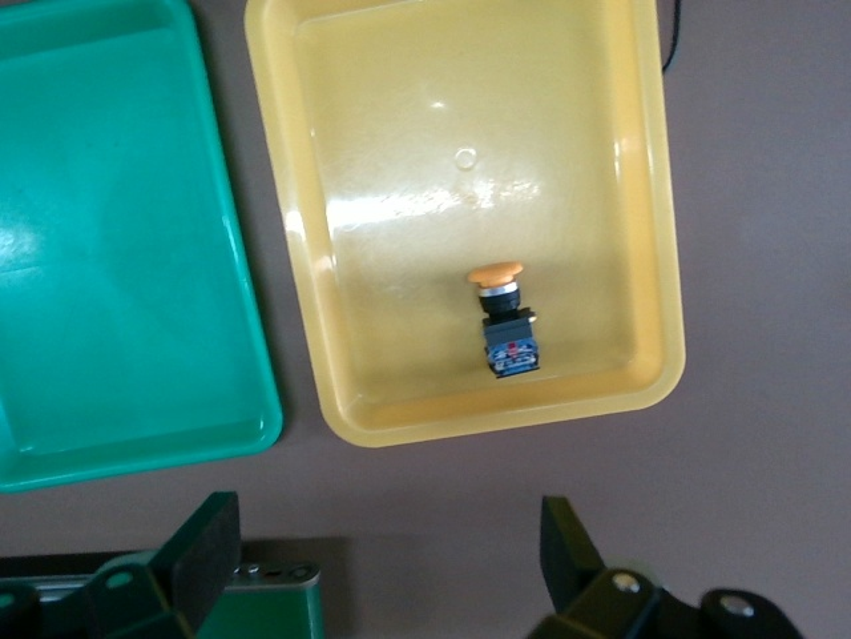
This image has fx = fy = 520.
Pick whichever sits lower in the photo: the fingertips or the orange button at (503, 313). the fingertips
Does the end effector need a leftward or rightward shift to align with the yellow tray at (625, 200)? right
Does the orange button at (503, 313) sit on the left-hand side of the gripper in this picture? no
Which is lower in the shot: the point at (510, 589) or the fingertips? the point at (510, 589)
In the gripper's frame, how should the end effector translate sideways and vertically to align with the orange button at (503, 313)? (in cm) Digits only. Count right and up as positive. (6.5, 4.2)
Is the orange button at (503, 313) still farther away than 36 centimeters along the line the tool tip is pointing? no
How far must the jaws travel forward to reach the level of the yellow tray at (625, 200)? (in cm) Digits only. 21.7
